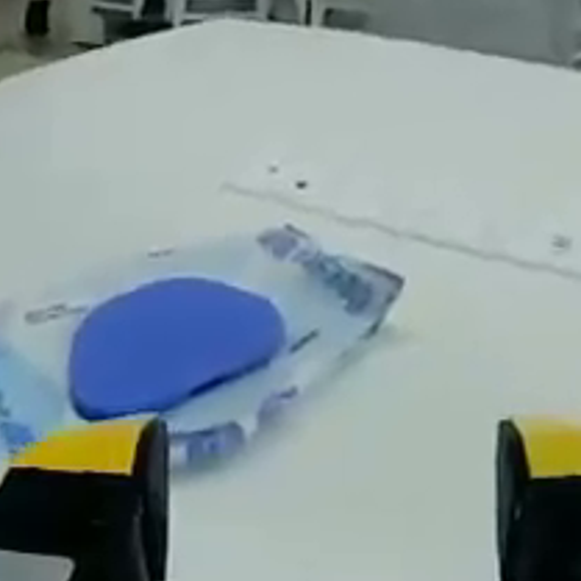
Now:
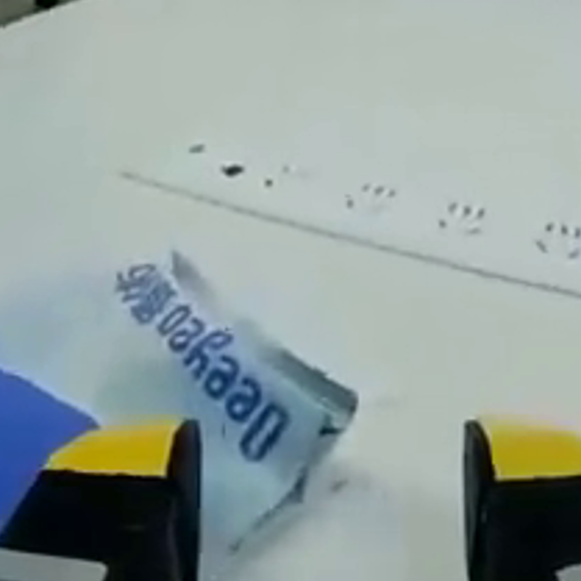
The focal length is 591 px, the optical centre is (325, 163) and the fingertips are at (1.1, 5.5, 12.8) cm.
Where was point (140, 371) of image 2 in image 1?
[288, 279]
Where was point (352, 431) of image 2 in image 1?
[401, 299]
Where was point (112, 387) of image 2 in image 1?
[275, 286]
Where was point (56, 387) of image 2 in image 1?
[243, 287]
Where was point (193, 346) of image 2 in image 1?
[318, 263]
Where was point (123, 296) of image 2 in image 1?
[263, 245]
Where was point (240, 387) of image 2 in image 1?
[345, 279]
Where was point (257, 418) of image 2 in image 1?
[354, 294]
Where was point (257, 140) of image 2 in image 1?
[317, 163]
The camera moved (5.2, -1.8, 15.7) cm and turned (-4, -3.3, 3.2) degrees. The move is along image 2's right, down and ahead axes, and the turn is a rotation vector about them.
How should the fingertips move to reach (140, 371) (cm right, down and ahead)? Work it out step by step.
Match in image 1: (288, 279)
Lens distortion: significant, but it mostly cancels in the depth
Corrected for the turn = (288, 279) rotated by (4, 3.3, -3.2) degrees = (328, 237)
Disparity in x = 328 - 140 = 188 px
Pixels from centre = 328 - 325 = 3 px
Depth = (focal length × move right - pixels from centre × move ahead) / disparity = (591 × 5.2 - 3 × 15.7) / 188 = (3073.2 - 47.1) / 188 = 3026.1 / 188 = 16.1 cm
Right of the camera ≈ -5.5 cm
Down from the camera ≈ 6.2 cm
From the fingertips = (right, down, depth) - fingertips = (-5.5, 6.2, 16.1) - (1.1, 5.5, 12.8) = (-6.6, 0.7, 3.3) cm
Between the fingers? no
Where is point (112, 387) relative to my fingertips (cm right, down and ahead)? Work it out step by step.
Match in image 1: (275, 286)
Lens distortion: too large to triangulate
Depth ≈ 14.6 cm
Right of the camera ≈ -5.8 cm
Down from the camera ≈ 6.2 cm
From the fingertips = (right, down, depth) - fingertips = (-5.8, 6.2, 14.6) - (1.1, 5.5, 12.8) = (-6.9, 0.7, 1.8) cm
Between the fingers? no
